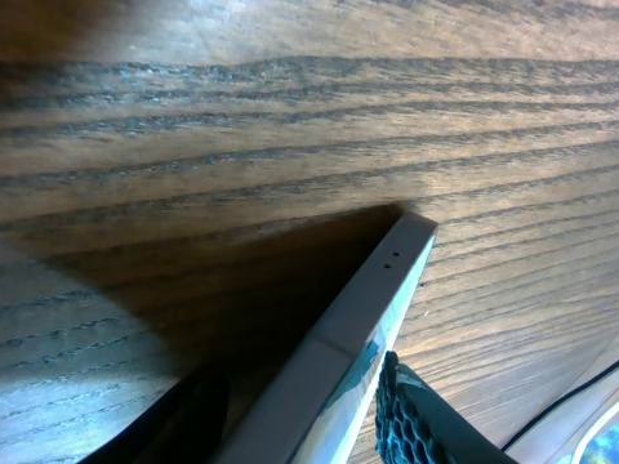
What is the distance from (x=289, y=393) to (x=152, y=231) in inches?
1.34

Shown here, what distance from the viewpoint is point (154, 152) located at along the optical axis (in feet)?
0.203

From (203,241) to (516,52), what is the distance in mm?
72

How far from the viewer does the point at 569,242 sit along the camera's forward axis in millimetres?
152

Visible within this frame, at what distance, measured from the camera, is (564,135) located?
0.109 metres

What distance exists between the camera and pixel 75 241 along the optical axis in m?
0.064

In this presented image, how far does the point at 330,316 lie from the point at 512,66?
0.205 ft

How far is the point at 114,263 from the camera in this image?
6.9 centimetres

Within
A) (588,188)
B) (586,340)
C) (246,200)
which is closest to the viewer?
(246,200)

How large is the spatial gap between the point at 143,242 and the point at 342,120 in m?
0.040

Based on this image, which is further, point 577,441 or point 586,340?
point 577,441

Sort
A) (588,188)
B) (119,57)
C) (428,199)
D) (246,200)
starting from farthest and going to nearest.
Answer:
1. (588,188)
2. (428,199)
3. (246,200)
4. (119,57)

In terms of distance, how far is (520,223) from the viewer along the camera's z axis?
0.412 ft

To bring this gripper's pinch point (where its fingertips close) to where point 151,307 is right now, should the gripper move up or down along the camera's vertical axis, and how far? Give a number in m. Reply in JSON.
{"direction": "up", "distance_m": 0.020}

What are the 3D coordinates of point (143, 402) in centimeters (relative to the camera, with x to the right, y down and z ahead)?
(-3.7, 3.9, 9.4)

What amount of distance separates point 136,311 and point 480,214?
0.288ft

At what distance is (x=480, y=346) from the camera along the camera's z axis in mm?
173

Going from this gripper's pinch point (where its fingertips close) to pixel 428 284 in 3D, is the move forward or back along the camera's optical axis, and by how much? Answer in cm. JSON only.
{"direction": "forward", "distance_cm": 2.6}

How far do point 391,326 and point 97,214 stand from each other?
61 millimetres

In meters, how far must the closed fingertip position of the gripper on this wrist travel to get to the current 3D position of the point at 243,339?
0.016

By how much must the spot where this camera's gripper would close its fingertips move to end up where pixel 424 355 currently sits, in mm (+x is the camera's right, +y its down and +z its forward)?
(44, 11, 56)

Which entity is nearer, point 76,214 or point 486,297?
point 76,214

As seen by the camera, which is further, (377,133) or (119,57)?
(377,133)

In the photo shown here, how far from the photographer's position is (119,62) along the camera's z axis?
53 mm

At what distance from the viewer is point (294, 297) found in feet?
0.316

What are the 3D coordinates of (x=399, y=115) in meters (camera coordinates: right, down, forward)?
(0.017, -0.022, 0.079)

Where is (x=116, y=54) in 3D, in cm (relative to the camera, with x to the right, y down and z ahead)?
(-2.4, -2.2, 5.2)
